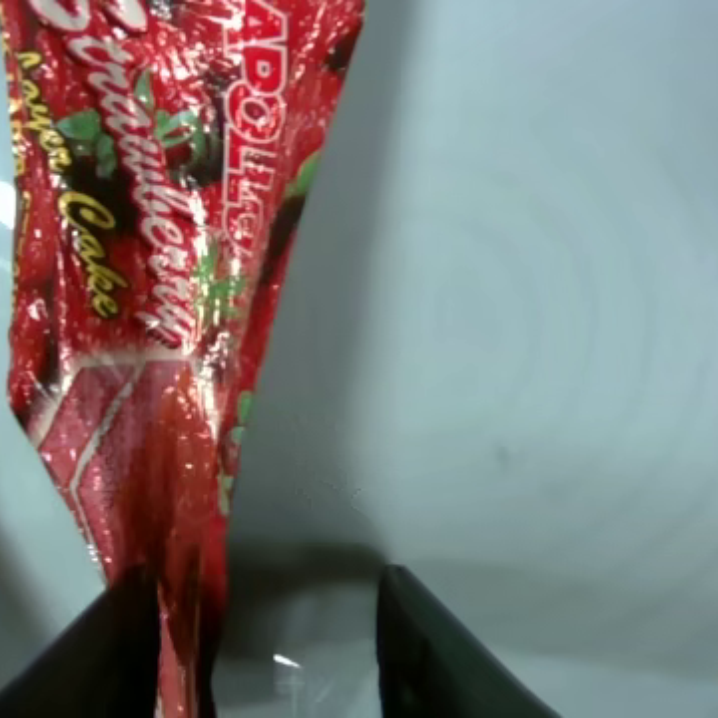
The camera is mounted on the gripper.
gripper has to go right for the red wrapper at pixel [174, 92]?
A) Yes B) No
B)
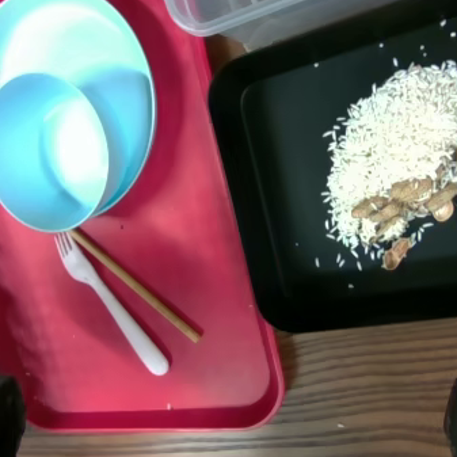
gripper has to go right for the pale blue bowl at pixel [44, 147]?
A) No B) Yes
A)
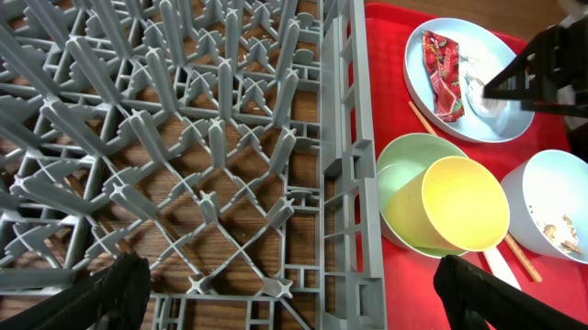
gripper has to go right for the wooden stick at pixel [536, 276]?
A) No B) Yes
B)
